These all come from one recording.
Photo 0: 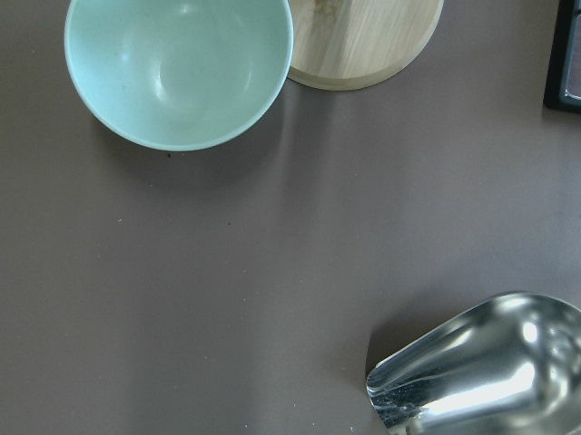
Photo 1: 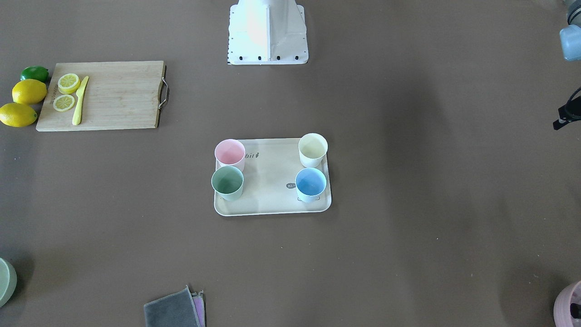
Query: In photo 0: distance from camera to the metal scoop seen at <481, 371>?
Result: 287 millimeters.
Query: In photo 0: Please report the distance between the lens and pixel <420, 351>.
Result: 291 millimeters.
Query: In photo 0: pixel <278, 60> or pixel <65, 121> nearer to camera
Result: Pixel <278, 60>.
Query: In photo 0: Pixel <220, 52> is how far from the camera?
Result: 299 millimeters.
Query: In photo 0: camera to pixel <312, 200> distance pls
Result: 305 millimeters.
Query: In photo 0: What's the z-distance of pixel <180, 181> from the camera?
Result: 304 millimeters.
